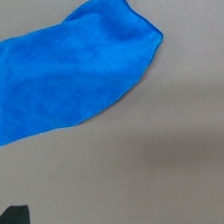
1. Taking depth into account, what's the distance between the towel at 59,74 and the spot at 70,179? Measure in inches.
6.1 inches.
2. How far from the camera would you say the spot at 97,29 is? Measure in inches.
21.5 inches.
3. Let me know the depth of the towel at 59,74. Measure in inches.
22.3 inches.
4. Taking depth into account, what's the distance between the spot at 40,223 and the spot at 174,92? Measure in inches.
11.0 inches.
5. How far into the scene is the spot at 84,36, counting from the camera? Measure in inches.
21.7 inches.
6. If you stretched a string from the spot at 97,29 straight to the spot at 84,36, how long would it be? Measure in inches.
0.7 inches.
7. Quick one: depth of the spot at 71,42? Measure in inches.
21.9 inches.
8. distance from camera to the spot at 55,153? Measure in inches.
23.8 inches.
